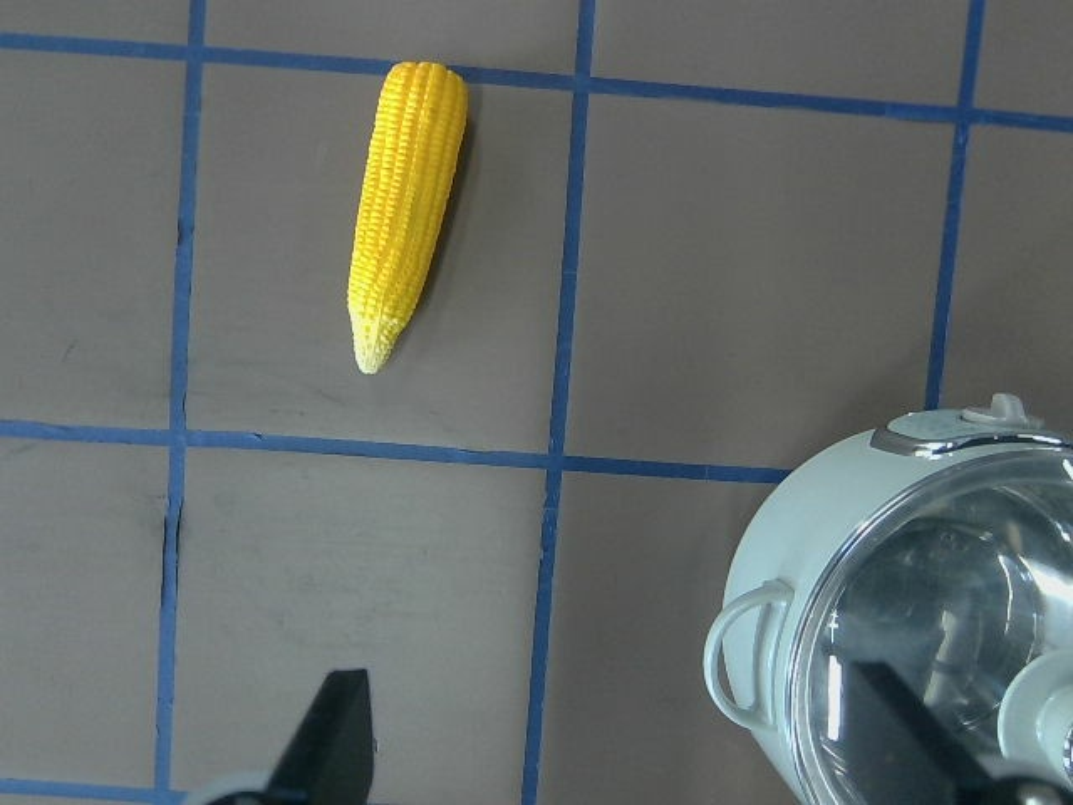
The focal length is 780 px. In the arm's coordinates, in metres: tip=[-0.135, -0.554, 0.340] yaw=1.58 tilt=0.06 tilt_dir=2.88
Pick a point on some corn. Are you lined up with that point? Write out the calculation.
Corn: at (409, 202)
Where the gripper would land: (552, 469)
Offset right in the picture ≈ -0.083 m
Offset up in the picture ≈ 0.161 m
Picture right, in the arm's axes = (cos(yaw), sin(yaw)) = (cos(1.58), sin(1.58)) = (-0.009, 1.000)
Picture up, in the arm's axes = (-sin(yaw), cos(yaw)) = (-1.000, -0.009)
Move = offset right * picture right + offset up * picture up = -0.083 * (-0.009, 1.000) + 0.161 * (-1.000, -0.009) = (-0.160, -0.084) m
New position = tip + move = (-0.135, -0.554) + (-0.160, -0.084) = (-0.295, -0.638) m
Length of the move = sqrt((-0.160)^2 + (-0.084)^2) = 0.181 m
Lined up (within 0.02 m)? 0.181 >= 0.02, so no
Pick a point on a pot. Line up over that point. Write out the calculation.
Pot: at (778, 554)
Where the gripper would land: (552, 469)
Offset right in the picture ≈ 0.117 m
Offset up in the picture ≈ -0.035 m
Picture right, in the arm's axes = (cos(yaw), sin(yaw)) = (cos(1.58), sin(1.58)) = (-0.009, 1.000)
Picture up, in the arm's axes = (-sin(yaw), cos(yaw)) = (-1.000, -0.009)
Move = offset right * picture right + offset up * picture up = 0.117 * (-0.009, 1.000) + (-0.035) * (-1.000, -0.009) = (0.034, 0.117) m
New position = tip + move = (-0.135, -0.554) + (0.034, 0.117) = (-0.101, -0.437) m
Length of the move = sqrt(0.034^2 + 0.117^2) = 0.122 m
Lined up to begin with (within 0.02 m)? 0.122 >= 0.02, so no
